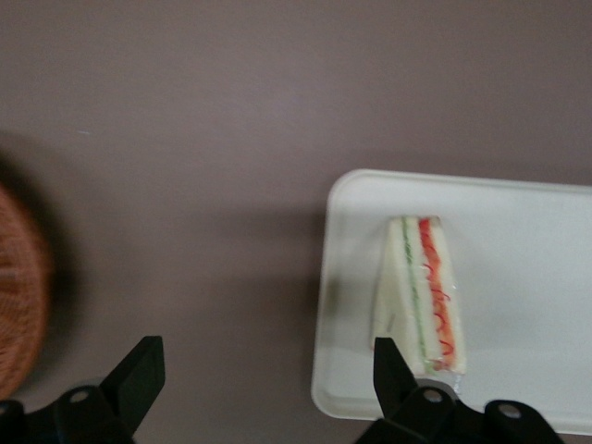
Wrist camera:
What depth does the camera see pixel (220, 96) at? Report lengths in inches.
13.1 inches
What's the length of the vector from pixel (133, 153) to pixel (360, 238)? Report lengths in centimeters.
23.4 centimeters
